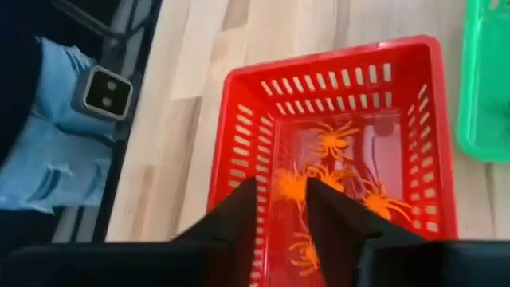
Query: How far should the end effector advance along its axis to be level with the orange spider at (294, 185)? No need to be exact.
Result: 6 cm.
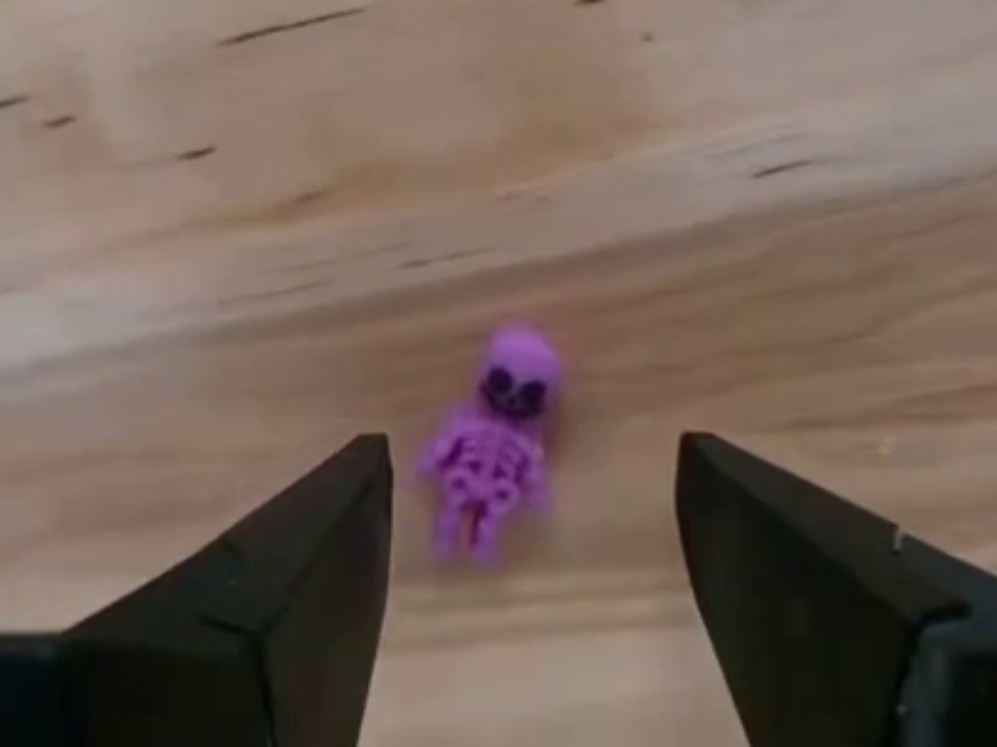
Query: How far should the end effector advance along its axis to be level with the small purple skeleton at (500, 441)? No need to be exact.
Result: 1 cm.
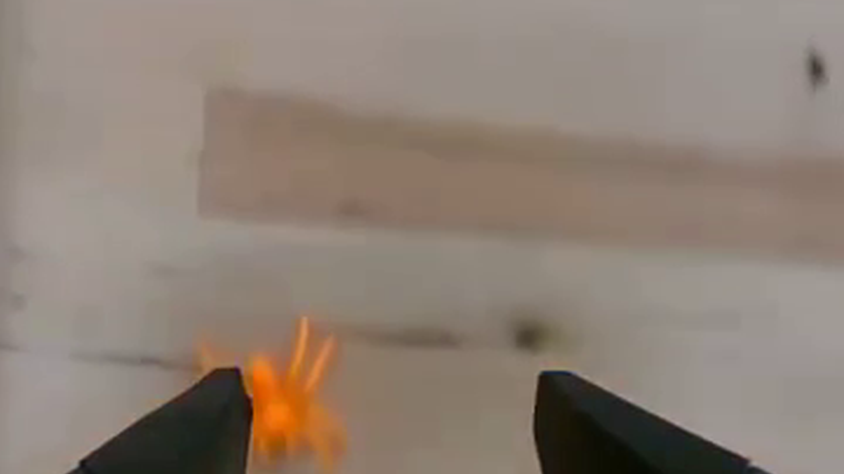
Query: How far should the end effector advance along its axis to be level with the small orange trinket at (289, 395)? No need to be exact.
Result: 3 cm.
